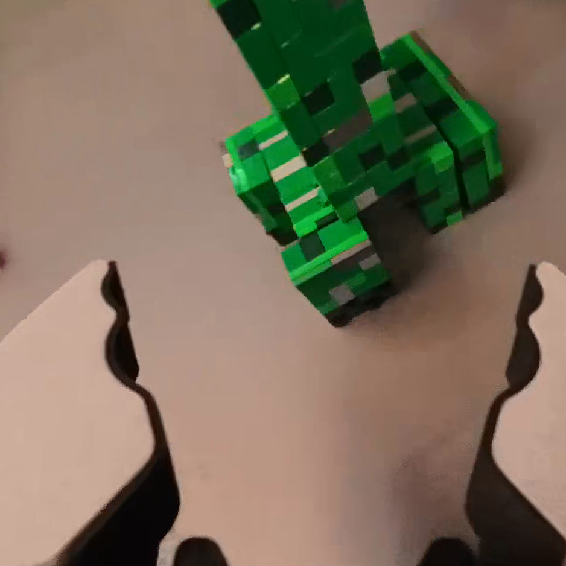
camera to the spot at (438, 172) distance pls 17.8 centimetres
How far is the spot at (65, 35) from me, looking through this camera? 40.8 centimetres
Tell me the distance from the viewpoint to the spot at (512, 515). 6.5 centimetres
